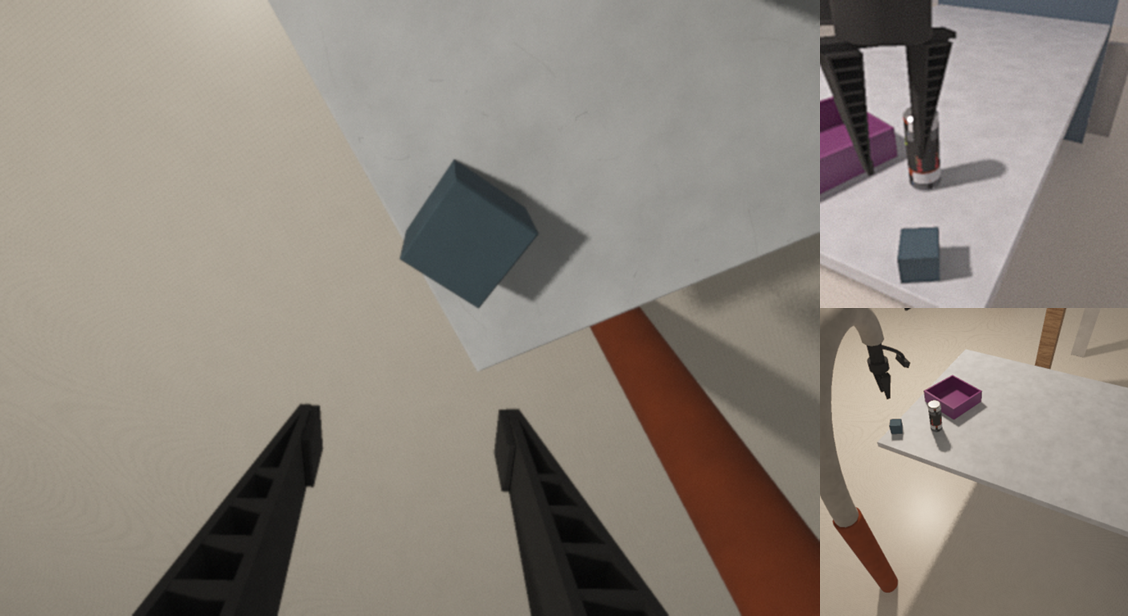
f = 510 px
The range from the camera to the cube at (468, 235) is 24.2 centimetres.
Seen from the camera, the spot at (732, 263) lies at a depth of 28.8 centimetres.
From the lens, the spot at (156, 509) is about 134.9 centimetres away.
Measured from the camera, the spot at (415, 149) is 27.2 centimetres away.
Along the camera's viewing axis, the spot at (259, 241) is 100.0 centimetres out.
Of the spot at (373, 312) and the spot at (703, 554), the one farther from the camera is the spot at (703, 554).
